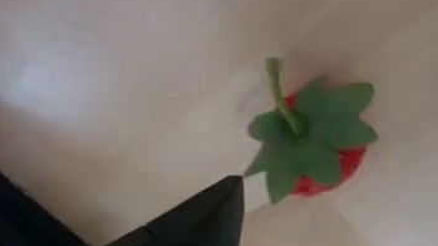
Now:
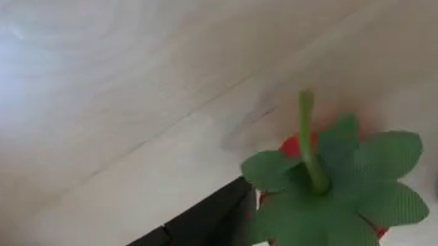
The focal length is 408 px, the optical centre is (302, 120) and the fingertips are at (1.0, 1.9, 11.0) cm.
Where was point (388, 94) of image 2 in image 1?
[361, 55]
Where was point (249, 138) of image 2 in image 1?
[257, 103]
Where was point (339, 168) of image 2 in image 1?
[313, 116]
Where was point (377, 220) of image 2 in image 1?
[341, 146]
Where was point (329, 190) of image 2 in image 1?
[306, 132]
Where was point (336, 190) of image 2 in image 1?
[312, 131]
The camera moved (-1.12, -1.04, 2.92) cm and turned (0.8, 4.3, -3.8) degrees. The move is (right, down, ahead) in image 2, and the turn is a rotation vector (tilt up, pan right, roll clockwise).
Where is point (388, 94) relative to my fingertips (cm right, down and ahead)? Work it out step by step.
In image 1: (361, 55)
Lens distortion: small
Corrected for the turn = (361, 55) rotated by (-0.8, -4.3, 3.8) degrees = (334, 64)
Disparity in x = 334 − 388 = -54 px
Pixels from centre = 334 − 302 = 32 px
Depth = (focal length × move right − pixels from centre × move ahead) ÷ disparity = (408 × (-1.12) − 32 × 2.92) ÷ (-54) = (-456.96 − 93.44) ÷ (-54) = -550.4 ÷ (-54) = 10.2 cm
Right of the camera = (x − centre x) × depth ÷ focal length = (388 − 302) × 10.2 ÷ 408 = 2.1 cm
Down from the camera = (y − centre y) × depth ÷ focal length = (94 − 120) × 10.2 ÷ 408 = -0.7 cm
Offset = (right, down, depth) − fingertips = (2.1, -0.7, 10.2) − (1.0, 1.9, 11.0) = (1.1, -2.6, -0.8) cm
Between the fingers? no
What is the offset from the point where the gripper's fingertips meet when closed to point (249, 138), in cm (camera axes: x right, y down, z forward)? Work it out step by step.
In image 1: (257, 103)
Lens distortion: small
Corrected for the turn = (257, 103) rotated by (-0.8, -4.3, 3.8) degrees = (227, 105)
Disparity in y = 105 − 138 = -33 px
Pixels from centre = 105 − 120 = -15 px
Depth = (focal length × move down − pixels from centre × move ahead) ÷ disparity = (408 × (-1.04) − (-15) × 2.92) ÷ (-33) = (-424.32 − (-43.8)) ÷ (-33) = -380.52 ÷ (-33) = 11.5 cm
Right of the camera = (x − centre x) × depth ÷ focal length = (249 − 302) × 11.5 ÷ 408 = -1.5 cm
Down from the camera = (y − centre y) × depth ÷ focal length = (138 − 120) × 11.5 ÷ 408 = 0.5 cm
Offset = (right, down, depth) − fingertips = (-1.5, 0.5, 11.5) − (1.0, 1.9, 11.0) = (-2.5, -1.4, 0.5) cm
Between the fingers? maybe
